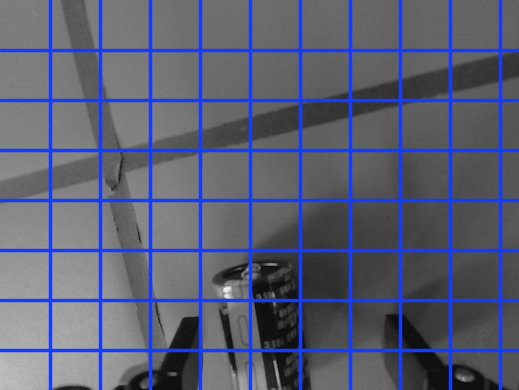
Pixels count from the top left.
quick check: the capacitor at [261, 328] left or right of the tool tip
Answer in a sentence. Horizontally, the capacitor at [261, 328] is offset from the gripper to the left.
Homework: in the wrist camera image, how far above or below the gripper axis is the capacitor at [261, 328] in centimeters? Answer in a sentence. Aligning the fingers with the capacitor at [261, 328], as seen in the wrist camera, takes a vertical move of 1.8 centimeters up.
